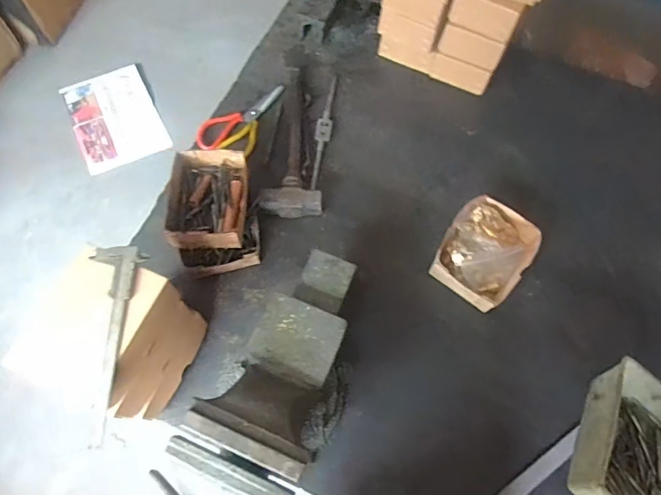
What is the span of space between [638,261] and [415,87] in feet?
1.808

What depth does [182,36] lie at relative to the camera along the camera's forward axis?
69.64 inches

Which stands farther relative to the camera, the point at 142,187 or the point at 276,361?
the point at 142,187

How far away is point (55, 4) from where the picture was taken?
173.9cm

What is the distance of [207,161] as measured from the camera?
0.798m

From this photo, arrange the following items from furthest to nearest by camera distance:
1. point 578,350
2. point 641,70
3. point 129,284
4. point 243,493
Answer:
point 641,70
point 578,350
point 129,284
point 243,493

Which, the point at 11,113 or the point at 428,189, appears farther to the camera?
the point at 11,113

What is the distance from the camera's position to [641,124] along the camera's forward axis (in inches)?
41.17

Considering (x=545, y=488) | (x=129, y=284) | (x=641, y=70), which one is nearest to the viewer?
(x=129, y=284)

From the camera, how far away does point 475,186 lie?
92.2 cm

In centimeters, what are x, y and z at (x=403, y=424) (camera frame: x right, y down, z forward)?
(11.8, 28.4, 75.8)

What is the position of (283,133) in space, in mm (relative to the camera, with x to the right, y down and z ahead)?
(-94, -225, 935)

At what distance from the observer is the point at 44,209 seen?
1.556 m

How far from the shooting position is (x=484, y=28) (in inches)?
33.99

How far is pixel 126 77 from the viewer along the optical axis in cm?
176.1

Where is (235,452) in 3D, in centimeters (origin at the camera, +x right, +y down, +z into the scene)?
(-10.4, 22.3, 51.5)

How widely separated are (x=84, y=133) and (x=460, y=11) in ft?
4.494

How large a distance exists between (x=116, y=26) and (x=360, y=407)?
1.741 m

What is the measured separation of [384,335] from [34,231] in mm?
1292

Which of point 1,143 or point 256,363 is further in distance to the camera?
point 1,143

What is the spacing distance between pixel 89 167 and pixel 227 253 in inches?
43.42

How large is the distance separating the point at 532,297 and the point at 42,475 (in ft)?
4.211

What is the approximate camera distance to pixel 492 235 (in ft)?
2.664
